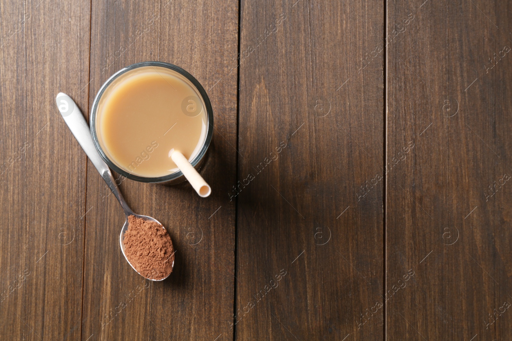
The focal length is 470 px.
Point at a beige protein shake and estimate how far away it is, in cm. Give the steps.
Pixel: (151, 120)
Endpoints: (106, 154), (195, 87)
Span in pixels = √((195 - 106)² + (154 - 87)²) = 111 px
True span ≈ 6.8 cm
Depth = focal length · true span / span in pixels = 470 · 6.8 / 111 = 28.8 cm
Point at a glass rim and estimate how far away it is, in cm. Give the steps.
Pixel: (207, 114)
Endpoints: (92, 139), (210, 105)
Span in pixels = √((210 - 92)² + (139 - 105)²) = 123 px
True span ≈ 7.6 cm
Depth = focal length · true span / span in pixels = 470 · 7.6 / 123 = 29.0 cm
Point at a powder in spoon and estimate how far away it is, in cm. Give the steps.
Pixel: (148, 248)
Endpoints: (132, 215), (164, 277)
Span in pixels = √((164 - 132)² + (277 - 215)²) = 70 px
True span ≈ 5.0 cm
Depth = focal length · true span / span in pixels = 470 · 5.0 / 70 = 33.6 cm
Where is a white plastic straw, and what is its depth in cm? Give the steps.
Pixel: (191, 174)
Endpoints: (173, 152), (208, 195)
Span in pixels = √((208 - 173)² + (195 - 152)²) = 55 px
True span ≈ 3.1 cm
Depth = focal length · true span / span in pixels = 470 · 3.1 / 55 = 26.5 cm
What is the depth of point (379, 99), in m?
0.343
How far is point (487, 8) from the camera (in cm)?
34.4
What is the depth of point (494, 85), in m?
0.344
